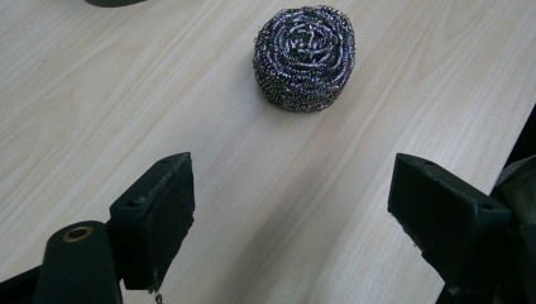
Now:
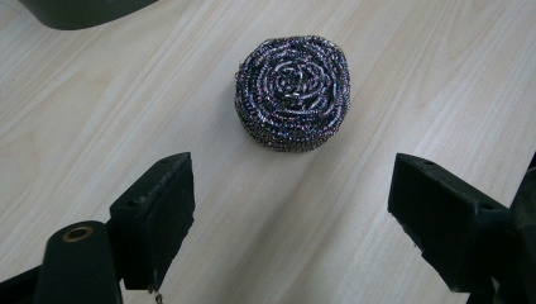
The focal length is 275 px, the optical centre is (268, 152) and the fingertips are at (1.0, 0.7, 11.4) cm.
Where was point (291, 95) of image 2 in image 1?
[304, 50]
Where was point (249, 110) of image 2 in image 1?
[266, 65]
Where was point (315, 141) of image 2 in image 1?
[323, 95]
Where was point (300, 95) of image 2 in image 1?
[311, 51]
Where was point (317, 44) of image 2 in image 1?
[327, 12]
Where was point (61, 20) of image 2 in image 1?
out of view
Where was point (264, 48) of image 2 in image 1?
[281, 15]
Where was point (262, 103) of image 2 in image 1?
[278, 58]
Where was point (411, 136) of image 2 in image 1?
[411, 103]
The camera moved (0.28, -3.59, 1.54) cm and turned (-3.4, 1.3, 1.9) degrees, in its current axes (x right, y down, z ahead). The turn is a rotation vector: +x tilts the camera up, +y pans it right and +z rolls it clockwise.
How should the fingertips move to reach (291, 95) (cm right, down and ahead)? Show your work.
Match in image 1: (304, 50)
Lens distortion: small
With the camera's turn undone = (304, 50) rotated by (3.4, -1.3, -1.9) degrees = (295, 30)
Disparity in y = 30 - 95 = -65 px
Pixels from centre = 30 - 152 = -122 px
Depth = (focal length * move down - pixels from centre * move ahead) / disparity = (275 * (-3.59) - (-122) * 1.54) / (-65) = (-987.25 - (-187.88)) / (-65) = -799.37 / (-65) = 12.3 cm
Right of the camera = (x - centre x) * depth / focal length = (291 - 268) * 12.3 / 275 = 1.0 cm
Down from the camera = (y - centre y) * depth / focal length = (95 - 152) * 12.3 / 275 = -2.5 cm
From the fingertips = (right, down, depth) - fingertips = (1.0, -2.5, 12.3) - (1.0, 0.7, 11.4) = (0.0, -3.2, 0.9) cm
Would the fingertips close on that exact spot? no
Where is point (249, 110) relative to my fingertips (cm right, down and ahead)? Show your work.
Match in image 1: (266, 65)
Lens distortion: small
With the camera's turn undone = (266, 65) rotated by (3.4, -1.3, -1.9) degrees = (256, 47)
Disparity in y = 47 - 110 = -63 px
Pixels from centre = 47 - 152 = -105 px
Depth = (focal length * move down - pixels from centre * move ahead) / disparity = (275 * (-3.59) - (-105) * 1.54) / (-63) = (-987.25 - (-161.7)) / (-63) = -825.55 / (-63) = 13.1 cm
Right of the camera = (x - centre x) * depth / focal length = (249 - 268) * 13.1 / 275 = -0.9 cm
Down from the camera = (y - centre y) * depth / focal length = (110 - 152) * 13.1 / 275 = -2.0 cm
From the fingertips = (right, down, depth) - fingertips = (-0.9, -2.0, 13.1) - (1.0, 0.7, 11.4) = (-1.9, -2.7, 1.7) cm
Would the fingertips close on that exact spot? no
